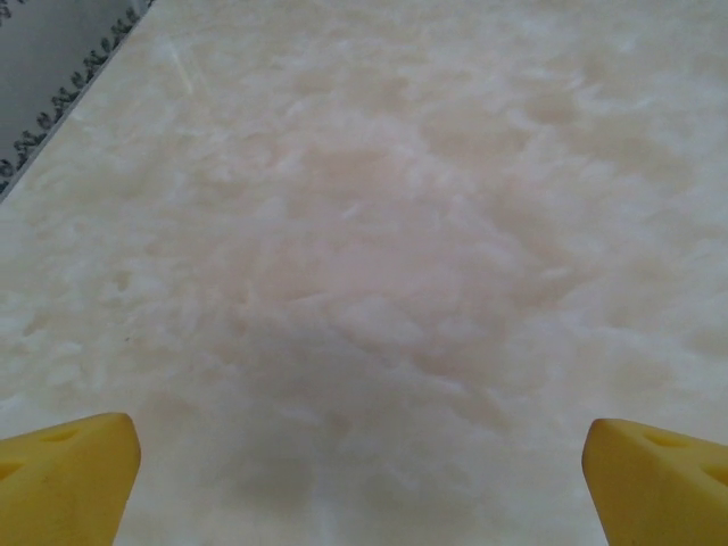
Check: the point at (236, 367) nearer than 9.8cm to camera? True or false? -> false
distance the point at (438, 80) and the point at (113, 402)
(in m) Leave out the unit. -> 0.295
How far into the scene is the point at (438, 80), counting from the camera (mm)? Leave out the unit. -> 329
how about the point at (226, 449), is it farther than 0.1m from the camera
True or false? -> true
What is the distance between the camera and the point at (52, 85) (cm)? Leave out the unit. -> 39.6
